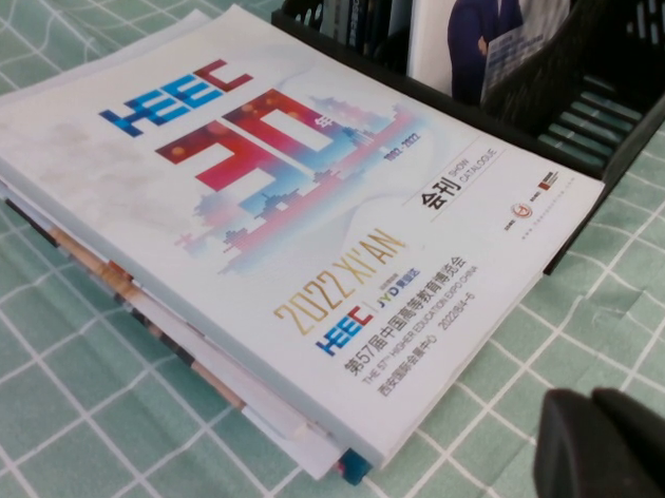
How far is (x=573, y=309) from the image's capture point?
403 millimetres

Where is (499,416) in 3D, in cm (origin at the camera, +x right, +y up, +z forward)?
(9.0, -9.0, 34.5)

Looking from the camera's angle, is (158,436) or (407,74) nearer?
(158,436)

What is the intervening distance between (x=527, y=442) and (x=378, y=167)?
170 millimetres

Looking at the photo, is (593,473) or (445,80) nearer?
(593,473)

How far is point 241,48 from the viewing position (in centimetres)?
45.3

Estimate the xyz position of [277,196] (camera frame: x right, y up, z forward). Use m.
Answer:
(-0.030, 0.028, 0.344)

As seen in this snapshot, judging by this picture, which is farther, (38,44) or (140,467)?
(38,44)

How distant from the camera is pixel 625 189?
0.499 meters

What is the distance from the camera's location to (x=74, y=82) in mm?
405

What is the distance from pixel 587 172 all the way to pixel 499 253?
8.7cm

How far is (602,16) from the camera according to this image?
528mm

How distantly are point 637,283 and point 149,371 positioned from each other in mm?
315

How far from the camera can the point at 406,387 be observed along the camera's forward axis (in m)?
0.261

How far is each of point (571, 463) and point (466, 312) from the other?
0.680 feet

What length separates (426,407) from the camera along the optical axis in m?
0.258

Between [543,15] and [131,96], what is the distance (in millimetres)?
349

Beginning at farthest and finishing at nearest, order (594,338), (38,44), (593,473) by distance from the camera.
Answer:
(38,44), (594,338), (593,473)

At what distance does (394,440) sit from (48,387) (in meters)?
0.198

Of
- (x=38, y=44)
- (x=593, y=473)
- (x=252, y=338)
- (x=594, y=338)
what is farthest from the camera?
(x=38, y=44)

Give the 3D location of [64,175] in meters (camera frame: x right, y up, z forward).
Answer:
(-0.143, 0.039, 0.342)

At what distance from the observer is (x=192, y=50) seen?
0.448 meters

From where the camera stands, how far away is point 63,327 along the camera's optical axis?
1.201ft
